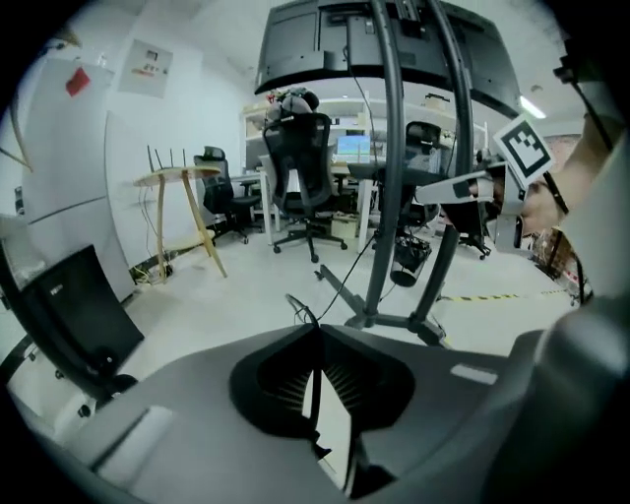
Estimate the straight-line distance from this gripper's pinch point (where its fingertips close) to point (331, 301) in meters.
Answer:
0.685

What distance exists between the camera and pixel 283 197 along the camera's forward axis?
3.469 feet

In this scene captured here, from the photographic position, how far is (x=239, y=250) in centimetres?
135.2

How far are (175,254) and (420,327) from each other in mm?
1984

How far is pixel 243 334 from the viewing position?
55.3 cm

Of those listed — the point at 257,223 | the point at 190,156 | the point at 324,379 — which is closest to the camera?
the point at 324,379

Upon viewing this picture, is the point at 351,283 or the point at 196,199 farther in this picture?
the point at 196,199

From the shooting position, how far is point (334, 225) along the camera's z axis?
1670 mm

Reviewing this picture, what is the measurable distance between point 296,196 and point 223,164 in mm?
1375

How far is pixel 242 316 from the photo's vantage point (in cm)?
64.5

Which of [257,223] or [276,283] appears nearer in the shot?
[276,283]

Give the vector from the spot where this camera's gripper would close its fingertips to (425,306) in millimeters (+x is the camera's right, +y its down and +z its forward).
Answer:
(438, 160, 381)

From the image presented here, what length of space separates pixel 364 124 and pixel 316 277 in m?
2.117

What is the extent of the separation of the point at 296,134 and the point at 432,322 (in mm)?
1368

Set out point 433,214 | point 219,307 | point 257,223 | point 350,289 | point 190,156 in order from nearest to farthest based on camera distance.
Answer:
point 219,307
point 350,289
point 433,214
point 190,156
point 257,223

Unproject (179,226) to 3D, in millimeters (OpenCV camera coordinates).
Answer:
(-1379, -272, 1206)

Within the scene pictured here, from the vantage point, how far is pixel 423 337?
1.616ft

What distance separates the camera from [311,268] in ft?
3.504

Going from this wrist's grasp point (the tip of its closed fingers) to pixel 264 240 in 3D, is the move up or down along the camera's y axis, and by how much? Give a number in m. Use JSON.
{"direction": "up", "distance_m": 0.193}

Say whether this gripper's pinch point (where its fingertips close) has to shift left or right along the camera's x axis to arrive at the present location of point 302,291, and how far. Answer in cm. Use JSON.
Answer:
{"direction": "left", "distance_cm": 7.2}

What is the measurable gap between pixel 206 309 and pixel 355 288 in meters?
0.845

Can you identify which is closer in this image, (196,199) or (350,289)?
(350,289)

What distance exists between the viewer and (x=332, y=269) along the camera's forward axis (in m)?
1.053

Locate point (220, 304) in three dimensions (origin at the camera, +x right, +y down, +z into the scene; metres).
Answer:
(-0.500, 0.278, 0.701)

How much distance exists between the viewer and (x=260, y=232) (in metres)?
1.859

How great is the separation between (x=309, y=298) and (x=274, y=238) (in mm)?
1029

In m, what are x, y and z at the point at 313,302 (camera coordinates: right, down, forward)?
(-0.002, 0.259, 0.750)
